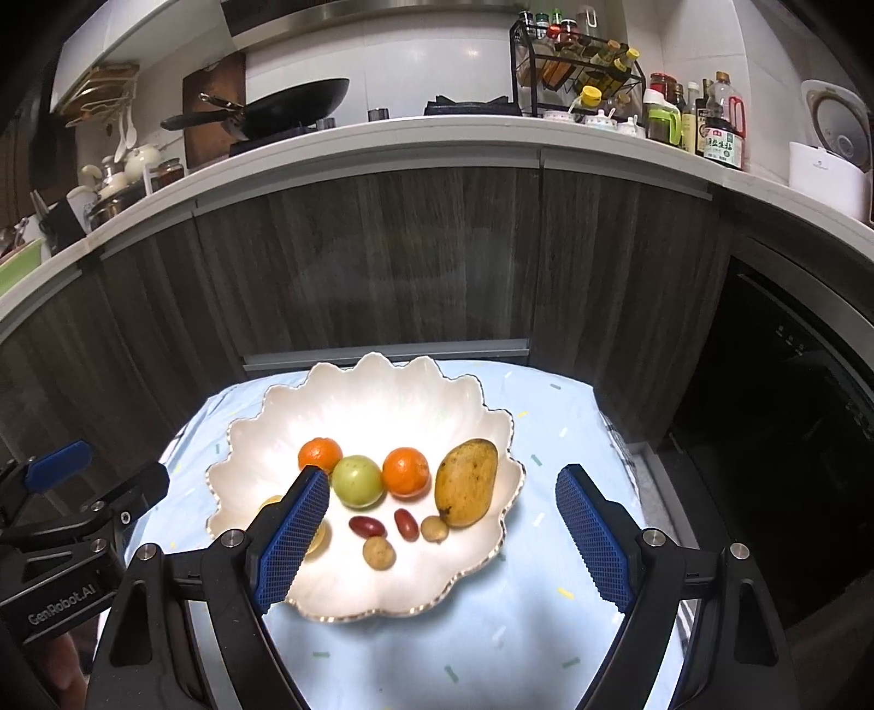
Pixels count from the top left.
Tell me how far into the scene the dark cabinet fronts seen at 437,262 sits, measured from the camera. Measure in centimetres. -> I'd estimate 51.4 centimetres.
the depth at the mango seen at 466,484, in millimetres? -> The mango seen at 466,484 sits about 254 millimetres away.
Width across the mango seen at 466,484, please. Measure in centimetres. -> 4.9 centimetres or so.
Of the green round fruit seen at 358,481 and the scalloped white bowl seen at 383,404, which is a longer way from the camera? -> It's the scalloped white bowl.
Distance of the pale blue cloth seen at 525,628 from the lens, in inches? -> That's 7.7 inches.
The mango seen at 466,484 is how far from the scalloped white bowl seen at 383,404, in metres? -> It's about 0.154 metres.
